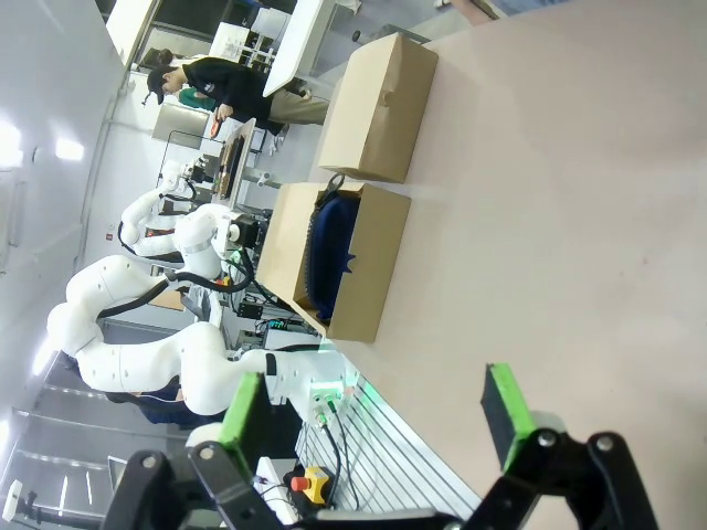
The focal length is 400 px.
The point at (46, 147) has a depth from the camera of 2.543 metres.
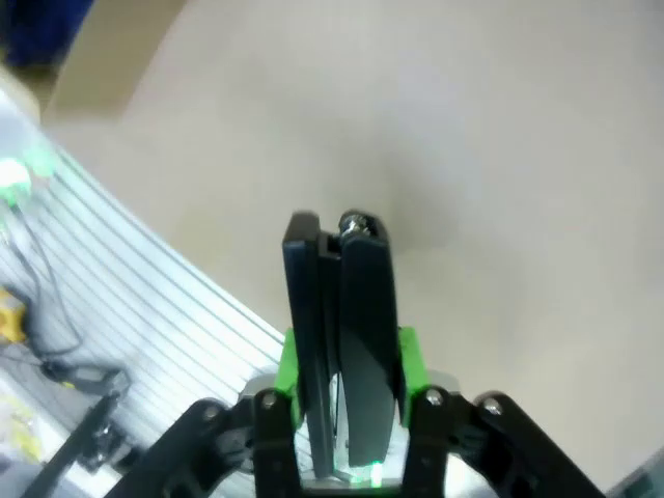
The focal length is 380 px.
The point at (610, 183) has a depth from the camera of 0.219 metres.
